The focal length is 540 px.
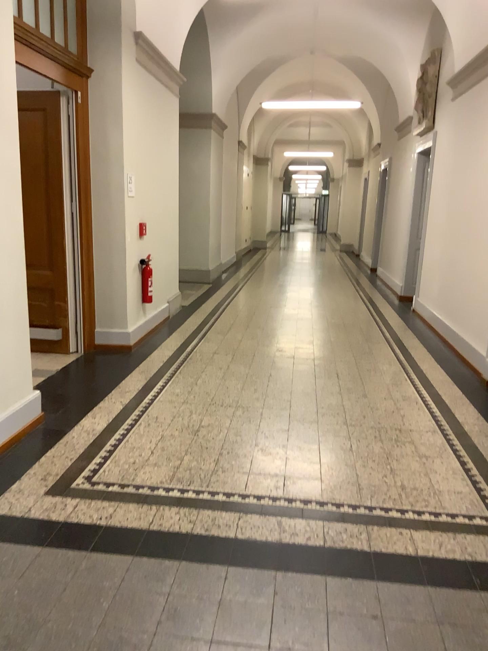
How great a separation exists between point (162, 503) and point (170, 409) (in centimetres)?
124

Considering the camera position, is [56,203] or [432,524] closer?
[432,524]

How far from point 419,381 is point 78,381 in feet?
9.46

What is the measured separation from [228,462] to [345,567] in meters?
1.04

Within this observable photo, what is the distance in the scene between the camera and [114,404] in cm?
396

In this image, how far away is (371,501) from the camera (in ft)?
9.13

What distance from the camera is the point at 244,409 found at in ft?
12.9

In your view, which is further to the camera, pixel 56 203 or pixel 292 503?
pixel 56 203

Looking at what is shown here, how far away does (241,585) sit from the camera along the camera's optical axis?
2.13 metres

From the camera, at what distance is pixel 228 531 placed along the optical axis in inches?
97.5

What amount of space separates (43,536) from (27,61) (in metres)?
3.27

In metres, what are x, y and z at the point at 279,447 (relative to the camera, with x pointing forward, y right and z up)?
(3.35, 0.23, -0.80)

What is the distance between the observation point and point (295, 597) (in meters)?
2.08

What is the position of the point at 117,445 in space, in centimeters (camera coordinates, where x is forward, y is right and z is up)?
(332, -77, -78)

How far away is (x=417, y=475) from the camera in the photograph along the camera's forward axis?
3068 millimetres

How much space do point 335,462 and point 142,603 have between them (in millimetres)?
1499

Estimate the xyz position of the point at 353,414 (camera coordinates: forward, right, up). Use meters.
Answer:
(3.93, 0.80, -0.70)

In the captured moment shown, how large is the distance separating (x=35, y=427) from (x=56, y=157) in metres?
2.63

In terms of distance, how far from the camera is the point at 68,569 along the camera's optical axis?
219 cm

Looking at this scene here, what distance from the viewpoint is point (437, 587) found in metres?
2.16
